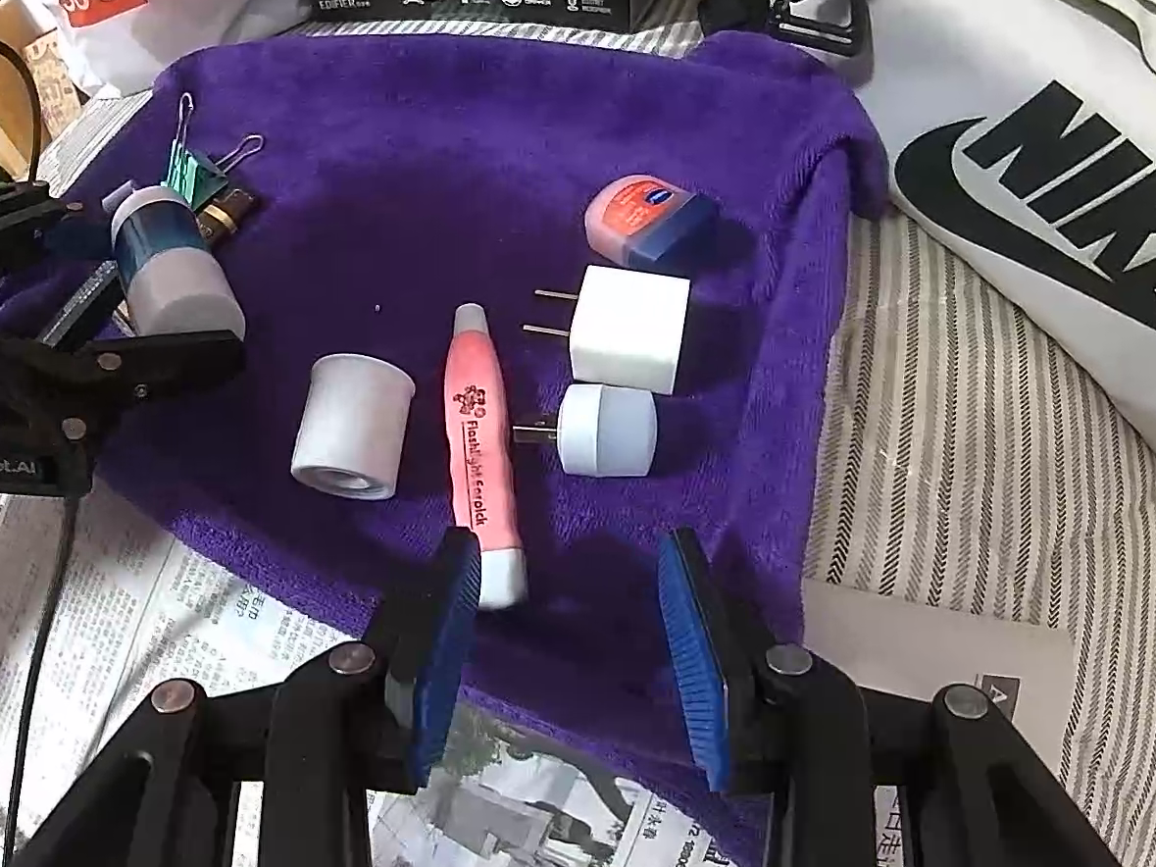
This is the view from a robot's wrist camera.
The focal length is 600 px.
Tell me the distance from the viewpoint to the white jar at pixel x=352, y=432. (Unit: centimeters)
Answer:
Depth: 14.3 cm.
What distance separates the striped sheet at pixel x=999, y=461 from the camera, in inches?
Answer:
Roughly 6.1 in.
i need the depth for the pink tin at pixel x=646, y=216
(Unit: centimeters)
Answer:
Roughly 17.6 cm from the viewpoint.
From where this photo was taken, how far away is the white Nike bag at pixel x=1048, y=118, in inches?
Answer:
4.6 in or so.
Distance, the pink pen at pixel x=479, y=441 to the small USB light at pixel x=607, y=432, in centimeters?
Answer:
About 3.4 cm apart.
